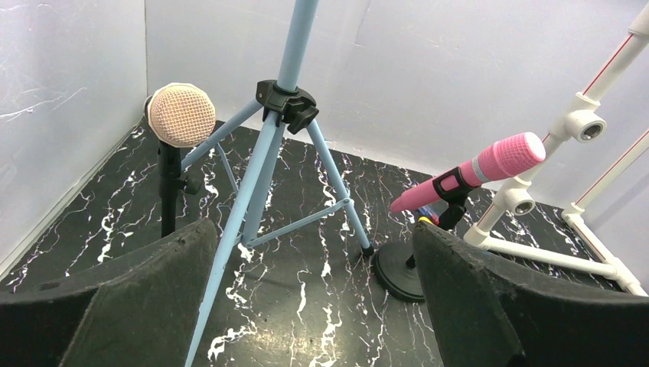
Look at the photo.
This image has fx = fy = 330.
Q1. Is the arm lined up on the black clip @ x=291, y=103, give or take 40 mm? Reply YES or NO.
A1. NO

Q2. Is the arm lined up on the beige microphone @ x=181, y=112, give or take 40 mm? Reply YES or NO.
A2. NO

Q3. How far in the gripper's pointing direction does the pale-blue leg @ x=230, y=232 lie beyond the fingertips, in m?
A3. 0.084

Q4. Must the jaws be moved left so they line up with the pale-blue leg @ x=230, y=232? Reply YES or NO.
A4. YES

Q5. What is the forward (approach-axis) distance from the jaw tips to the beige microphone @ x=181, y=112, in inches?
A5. 4.4

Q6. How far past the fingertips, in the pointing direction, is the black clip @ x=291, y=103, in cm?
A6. 18.2

